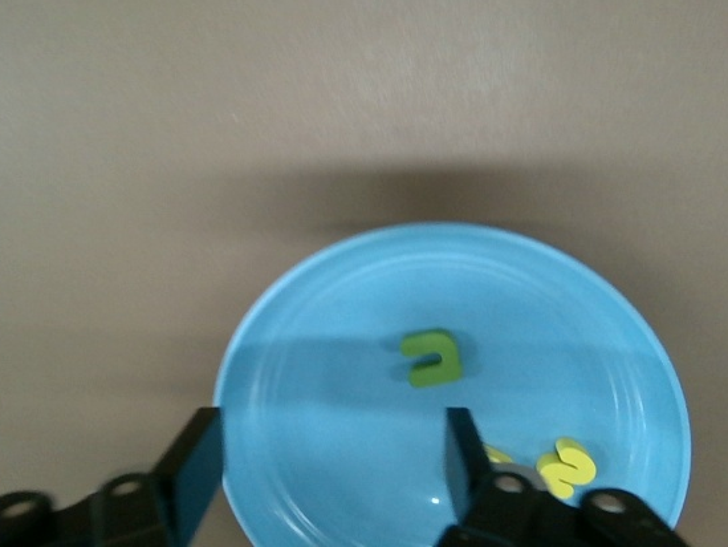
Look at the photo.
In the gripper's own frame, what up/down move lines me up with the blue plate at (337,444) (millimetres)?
down by 40
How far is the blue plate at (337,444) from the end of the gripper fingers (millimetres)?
78
